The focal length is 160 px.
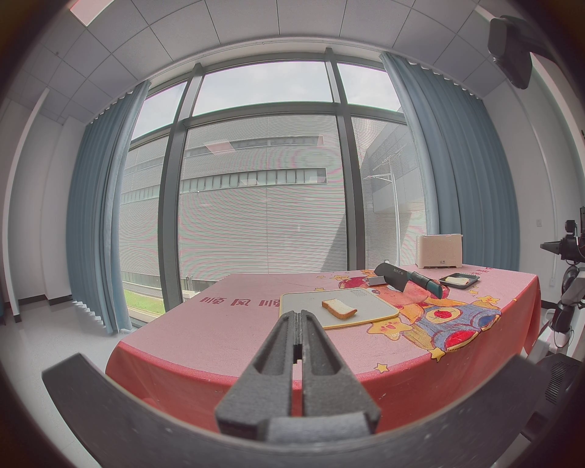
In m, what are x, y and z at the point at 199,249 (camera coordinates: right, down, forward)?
(-0.684, 0.117, 1.072)

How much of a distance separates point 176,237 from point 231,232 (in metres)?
0.491

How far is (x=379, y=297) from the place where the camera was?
0.386 m

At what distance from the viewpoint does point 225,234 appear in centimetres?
107.1

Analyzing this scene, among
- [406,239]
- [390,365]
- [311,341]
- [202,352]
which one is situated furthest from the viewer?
[406,239]

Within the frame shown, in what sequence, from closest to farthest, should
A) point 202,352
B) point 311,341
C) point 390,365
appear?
point 311,341 < point 390,365 < point 202,352

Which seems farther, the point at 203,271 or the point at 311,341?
the point at 203,271

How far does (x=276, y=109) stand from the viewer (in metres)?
1.068

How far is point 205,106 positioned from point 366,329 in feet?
6.176

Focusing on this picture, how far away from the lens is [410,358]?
151mm

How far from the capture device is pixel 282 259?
41.80 inches

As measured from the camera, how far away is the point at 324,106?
1.063m

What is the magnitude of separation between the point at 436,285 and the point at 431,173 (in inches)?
40.86

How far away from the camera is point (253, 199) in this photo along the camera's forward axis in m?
1.072

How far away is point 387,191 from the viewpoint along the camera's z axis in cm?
103.5

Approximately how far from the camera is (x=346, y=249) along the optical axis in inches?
41.55

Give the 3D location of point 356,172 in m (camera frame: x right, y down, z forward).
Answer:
(0.438, -0.423, 1.004)

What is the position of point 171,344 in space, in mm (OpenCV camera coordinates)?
(-196, 179, 186)

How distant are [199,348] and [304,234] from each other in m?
0.915

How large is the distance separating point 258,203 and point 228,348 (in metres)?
0.959

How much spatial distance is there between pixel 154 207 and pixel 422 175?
7.100ft

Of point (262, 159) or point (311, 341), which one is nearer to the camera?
point (311, 341)

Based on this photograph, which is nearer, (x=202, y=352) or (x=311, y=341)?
(x=311, y=341)
